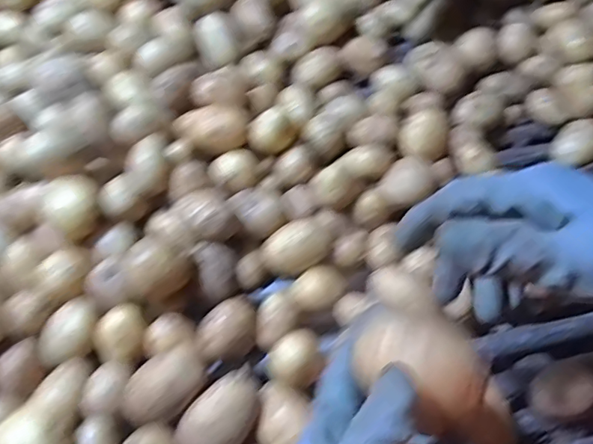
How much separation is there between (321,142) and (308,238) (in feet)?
0.37

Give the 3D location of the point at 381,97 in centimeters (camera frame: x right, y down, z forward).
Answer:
(9.2, -13.4, 54.9)

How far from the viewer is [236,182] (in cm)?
48.1

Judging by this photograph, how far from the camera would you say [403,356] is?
257 mm

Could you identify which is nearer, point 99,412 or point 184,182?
point 99,412

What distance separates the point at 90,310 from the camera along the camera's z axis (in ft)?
1.36

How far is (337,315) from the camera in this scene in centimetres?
42.8

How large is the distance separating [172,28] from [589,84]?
426 mm

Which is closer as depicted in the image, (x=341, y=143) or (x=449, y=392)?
(x=449, y=392)

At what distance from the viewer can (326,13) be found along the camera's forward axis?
21.84 inches

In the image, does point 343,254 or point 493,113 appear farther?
point 493,113

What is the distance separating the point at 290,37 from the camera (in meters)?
0.57

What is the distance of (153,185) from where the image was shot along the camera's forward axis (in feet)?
1.53

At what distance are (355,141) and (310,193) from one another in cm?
9.0

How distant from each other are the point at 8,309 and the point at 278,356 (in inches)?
8.54

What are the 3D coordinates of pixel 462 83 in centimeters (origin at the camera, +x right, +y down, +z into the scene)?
(18.2, -15.2, 55.7)

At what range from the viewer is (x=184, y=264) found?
411 millimetres

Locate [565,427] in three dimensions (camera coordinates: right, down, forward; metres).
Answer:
(0.214, 0.164, 0.405)

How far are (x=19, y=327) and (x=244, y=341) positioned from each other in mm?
177

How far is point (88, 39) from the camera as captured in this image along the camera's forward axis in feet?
1.82

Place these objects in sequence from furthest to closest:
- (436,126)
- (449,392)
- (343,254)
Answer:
(436,126) > (343,254) > (449,392)

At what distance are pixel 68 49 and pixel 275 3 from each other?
236mm

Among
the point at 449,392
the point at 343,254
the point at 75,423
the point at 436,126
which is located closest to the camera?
the point at 449,392
